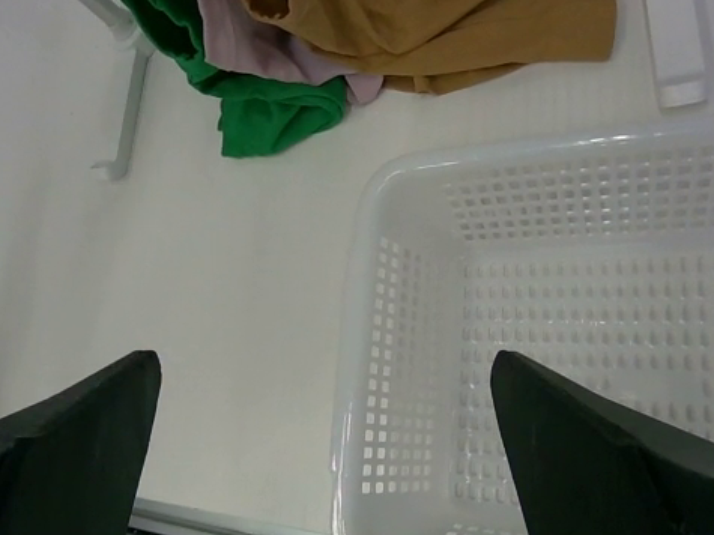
How far into the scene is the spot at (567, 314), counting from the camera?
A: 82.1cm
B: 21.3cm
C: 10.8cm
D: 41.8cm
Answer: D
Which one is farther, camera-wise: the spot at (705, 99) or the spot at (32, 265)?
A: the spot at (705, 99)
B: the spot at (32, 265)
Answer: B
Work out how far the spot at (567, 314) is from the spot at (32, 265).
A: 58.8cm
B: 31.4cm
Answer: A
Can you measure the spot at (508, 325) to the spot at (550, 269)?
A: 8.5cm
B: 14.4cm
C: 2.9cm
D: 5.0cm
Answer: D
Order the spot at (508, 325) and the spot at (33, 77) by distance to the camera: which is closest?
A: the spot at (33, 77)
B: the spot at (508, 325)
Answer: B
